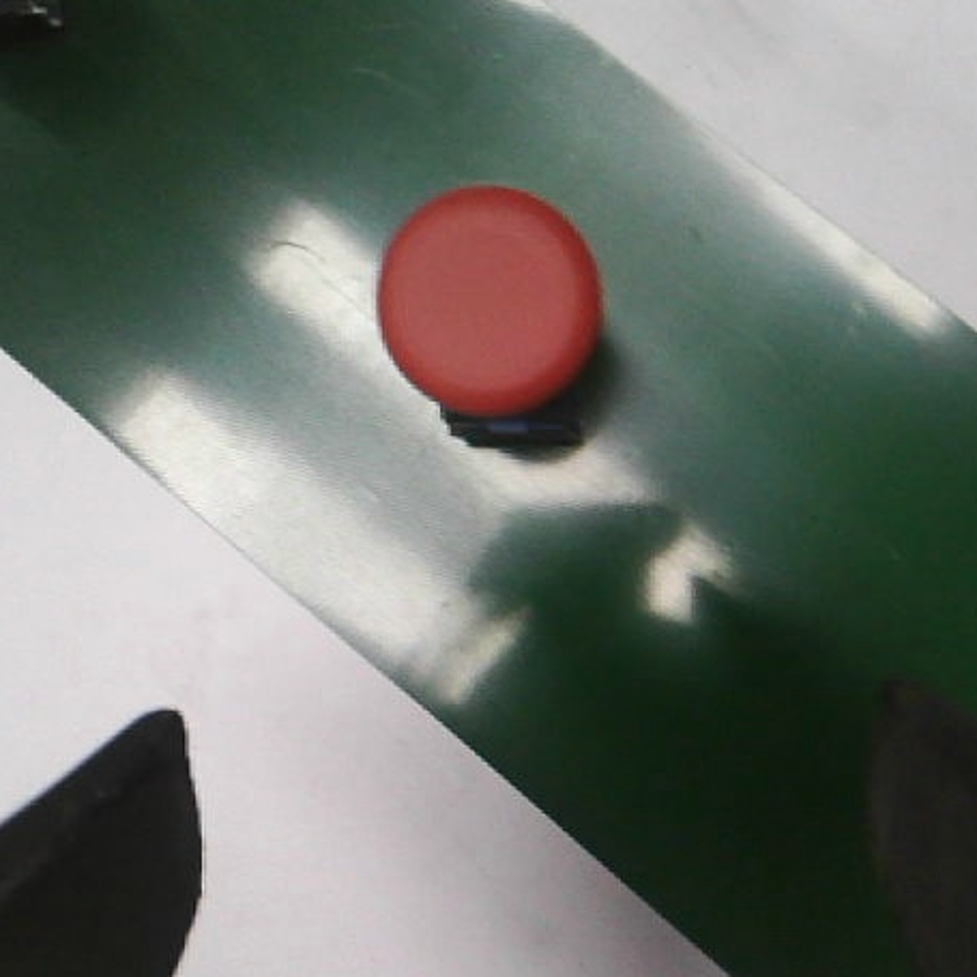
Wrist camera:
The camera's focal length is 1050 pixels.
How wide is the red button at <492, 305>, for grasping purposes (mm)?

roughly 37 mm

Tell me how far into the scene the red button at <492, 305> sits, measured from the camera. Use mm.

roughly 173 mm

